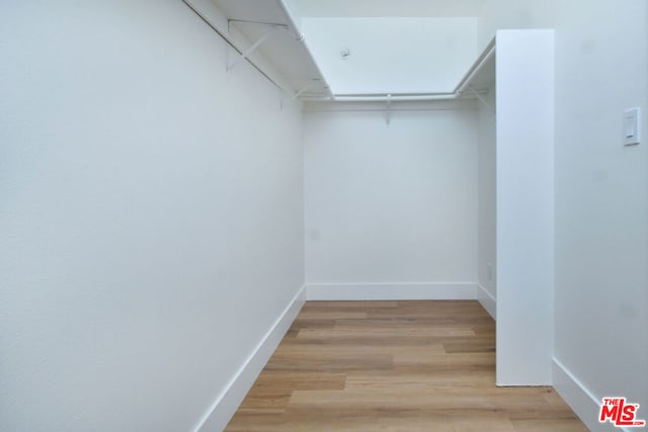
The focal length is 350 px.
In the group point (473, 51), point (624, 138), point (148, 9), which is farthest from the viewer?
point (473, 51)

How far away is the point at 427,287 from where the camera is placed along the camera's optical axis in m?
3.65

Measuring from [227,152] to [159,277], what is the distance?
78cm

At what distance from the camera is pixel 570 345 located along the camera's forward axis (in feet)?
5.99

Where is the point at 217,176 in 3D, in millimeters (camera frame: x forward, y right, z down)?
(1653, -506, -187)

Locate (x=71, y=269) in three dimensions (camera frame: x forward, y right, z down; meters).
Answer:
(0.84, -0.61, 0.13)

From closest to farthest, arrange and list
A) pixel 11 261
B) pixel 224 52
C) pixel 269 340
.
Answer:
pixel 11 261 → pixel 224 52 → pixel 269 340

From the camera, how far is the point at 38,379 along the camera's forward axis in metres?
0.76

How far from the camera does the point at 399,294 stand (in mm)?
3674

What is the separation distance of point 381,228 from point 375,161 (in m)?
0.70

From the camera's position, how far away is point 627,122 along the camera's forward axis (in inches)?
54.8

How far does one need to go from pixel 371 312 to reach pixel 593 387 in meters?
1.90

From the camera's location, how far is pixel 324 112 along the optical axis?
3.64m

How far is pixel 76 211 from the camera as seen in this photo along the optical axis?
0.86 meters

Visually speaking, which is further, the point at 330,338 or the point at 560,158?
the point at 330,338

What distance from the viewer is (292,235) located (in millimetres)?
3158

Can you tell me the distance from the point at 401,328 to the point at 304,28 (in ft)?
10.1

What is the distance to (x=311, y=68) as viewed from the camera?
8.21 feet

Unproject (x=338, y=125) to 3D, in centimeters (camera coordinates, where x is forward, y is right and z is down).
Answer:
(365, 15, -94)

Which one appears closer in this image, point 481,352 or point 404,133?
point 481,352

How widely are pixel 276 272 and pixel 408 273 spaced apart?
5.31ft

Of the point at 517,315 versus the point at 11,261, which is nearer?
the point at 11,261

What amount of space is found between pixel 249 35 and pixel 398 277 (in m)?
2.68
